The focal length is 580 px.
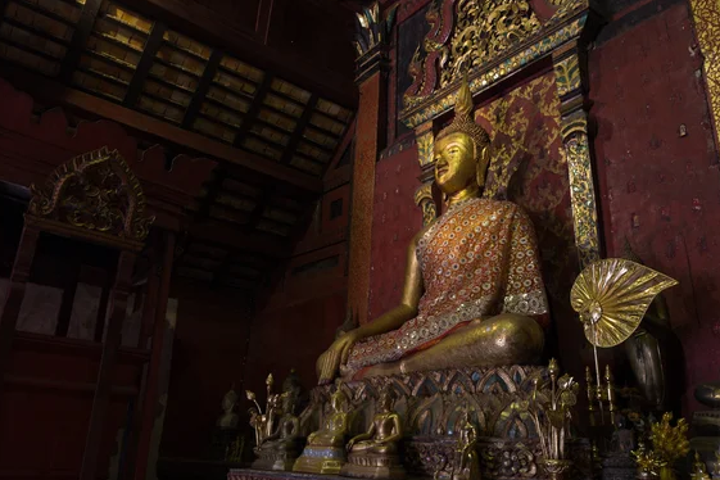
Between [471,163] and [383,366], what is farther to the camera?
[471,163]

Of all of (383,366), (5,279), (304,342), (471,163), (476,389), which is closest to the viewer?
(476,389)

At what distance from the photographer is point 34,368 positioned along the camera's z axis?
11.4 feet

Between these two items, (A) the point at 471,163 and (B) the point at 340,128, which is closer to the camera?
(A) the point at 471,163

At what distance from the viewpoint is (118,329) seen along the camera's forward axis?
3725 millimetres

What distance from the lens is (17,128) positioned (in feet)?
11.9

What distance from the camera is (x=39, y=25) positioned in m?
4.54

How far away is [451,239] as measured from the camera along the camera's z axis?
327cm

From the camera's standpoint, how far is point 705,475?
1.88 m

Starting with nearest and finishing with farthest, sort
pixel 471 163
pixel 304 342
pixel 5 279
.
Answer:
1. pixel 471 163
2. pixel 5 279
3. pixel 304 342

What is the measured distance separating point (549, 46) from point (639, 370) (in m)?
2.06

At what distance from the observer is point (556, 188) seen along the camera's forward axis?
11.3 feet

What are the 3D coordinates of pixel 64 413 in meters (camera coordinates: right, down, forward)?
(-1.81, 1.07, 3.55)

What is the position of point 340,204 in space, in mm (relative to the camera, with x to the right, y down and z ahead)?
(-192, -352, 5801)

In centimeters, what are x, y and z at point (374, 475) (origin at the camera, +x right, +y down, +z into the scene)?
(5, 86, 210)

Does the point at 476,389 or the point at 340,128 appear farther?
the point at 340,128

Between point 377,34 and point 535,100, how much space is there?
80.0 inches

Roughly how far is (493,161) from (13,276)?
10.1 ft

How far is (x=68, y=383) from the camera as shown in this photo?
3.56 m

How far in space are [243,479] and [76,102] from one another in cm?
353

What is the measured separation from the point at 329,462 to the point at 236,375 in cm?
368

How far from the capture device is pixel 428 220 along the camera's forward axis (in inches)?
162

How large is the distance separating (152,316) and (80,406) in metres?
0.77
